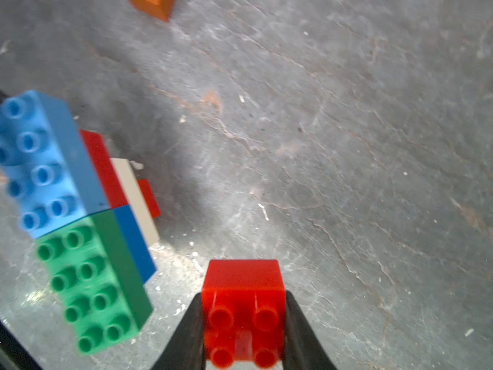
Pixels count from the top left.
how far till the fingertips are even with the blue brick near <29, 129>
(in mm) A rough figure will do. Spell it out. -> Thirty-nine millimetres.
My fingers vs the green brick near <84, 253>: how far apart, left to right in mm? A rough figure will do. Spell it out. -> Eighty-one millimetres to the left.
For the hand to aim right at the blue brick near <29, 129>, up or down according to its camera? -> Up.
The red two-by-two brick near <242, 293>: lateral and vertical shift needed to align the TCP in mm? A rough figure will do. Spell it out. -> Zero millimetres to the left, nineteen millimetres up.
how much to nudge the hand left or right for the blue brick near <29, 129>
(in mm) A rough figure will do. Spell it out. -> One hundred six millimetres to the left.
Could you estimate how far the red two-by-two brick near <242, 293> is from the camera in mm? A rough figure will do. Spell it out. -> Seventy-eight millimetres.
